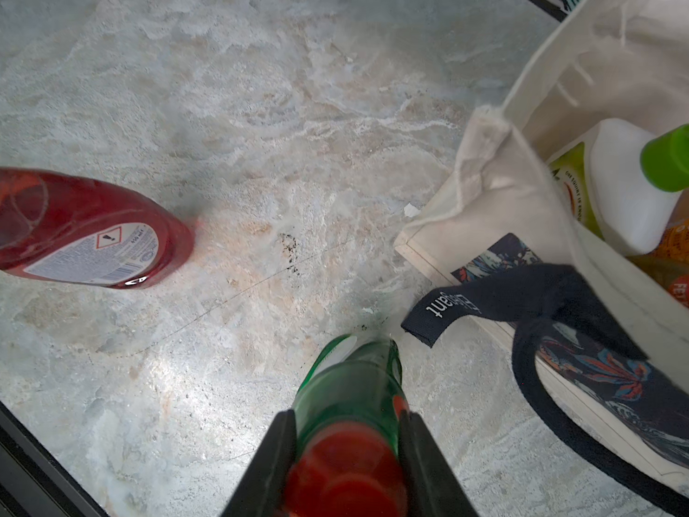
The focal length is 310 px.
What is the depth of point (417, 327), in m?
0.323
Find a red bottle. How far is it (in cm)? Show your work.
Pixel: (60, 233)
Opposite edges: (31, 278), (46, 170)
Span in the image = √((46 − 31)² + (278 − 170)²) = 109 px
True span ≈ 6.7 cm
Distance = focal length × true span / span in the image = 310 × 6.7 / 109 = 19.1 cm
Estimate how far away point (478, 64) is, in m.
0.386
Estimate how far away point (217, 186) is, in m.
0.351
